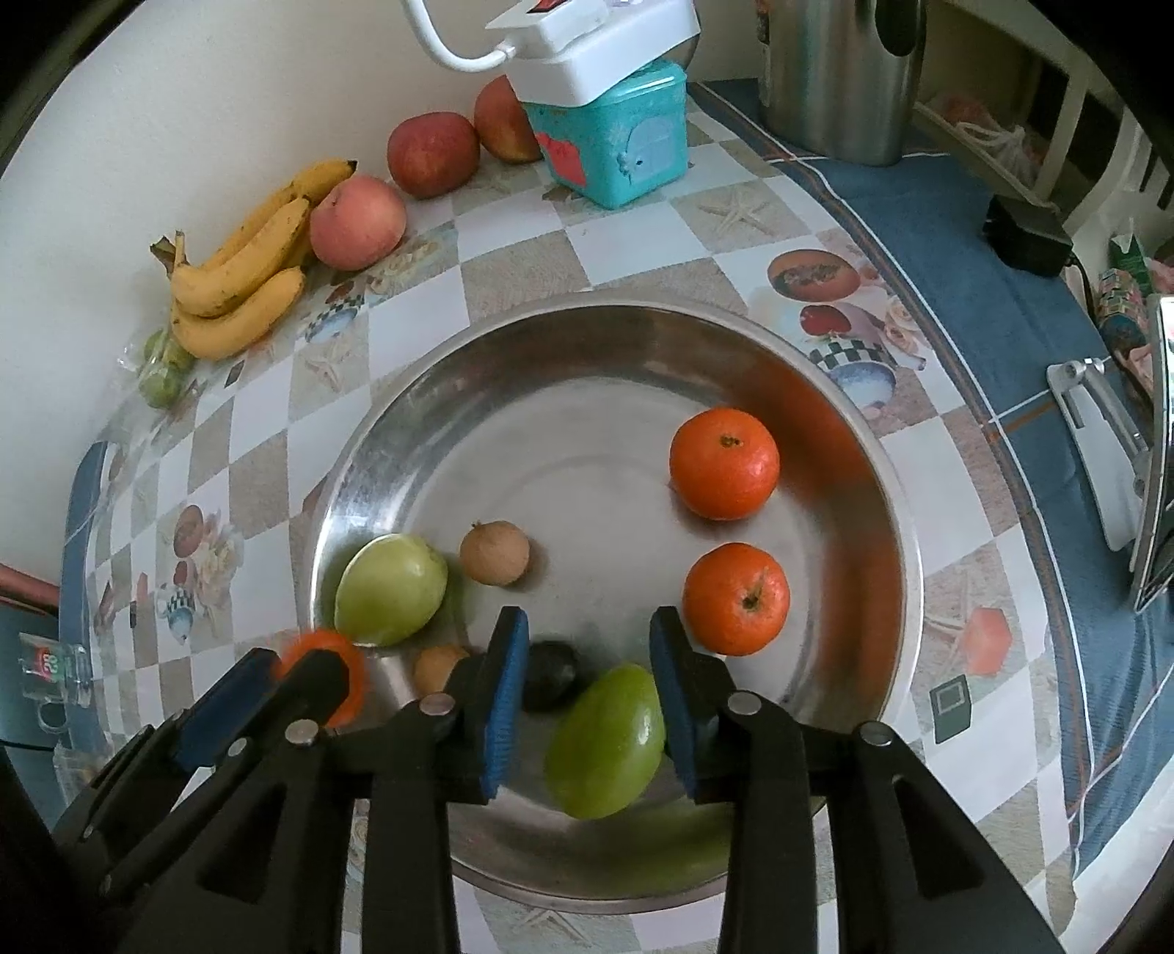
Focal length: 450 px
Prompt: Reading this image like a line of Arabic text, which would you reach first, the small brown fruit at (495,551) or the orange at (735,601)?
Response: the orange

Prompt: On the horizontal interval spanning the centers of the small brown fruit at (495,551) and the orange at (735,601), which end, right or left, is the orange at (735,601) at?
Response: right

